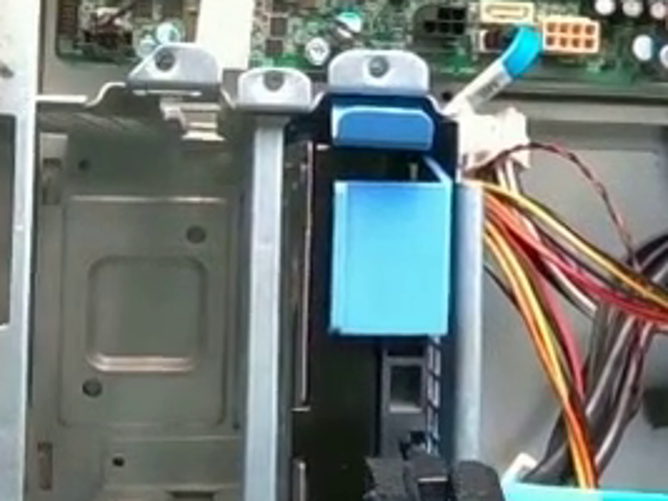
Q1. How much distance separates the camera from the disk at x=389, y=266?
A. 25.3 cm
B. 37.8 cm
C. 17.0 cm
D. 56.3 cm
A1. C. 17.0 cm

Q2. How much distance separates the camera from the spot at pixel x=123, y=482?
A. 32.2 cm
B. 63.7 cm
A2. A. 32.2 cm

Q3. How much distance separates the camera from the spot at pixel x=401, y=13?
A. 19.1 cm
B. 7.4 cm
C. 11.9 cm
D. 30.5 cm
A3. D. 30.5 cm

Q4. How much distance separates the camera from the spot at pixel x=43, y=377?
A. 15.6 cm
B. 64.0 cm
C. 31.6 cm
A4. C. 31.6 cm

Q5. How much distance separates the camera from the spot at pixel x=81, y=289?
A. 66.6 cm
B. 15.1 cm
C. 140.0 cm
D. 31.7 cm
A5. D. 31.7 cm

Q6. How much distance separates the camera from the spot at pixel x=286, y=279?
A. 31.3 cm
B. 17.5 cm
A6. B. 17.5 cm

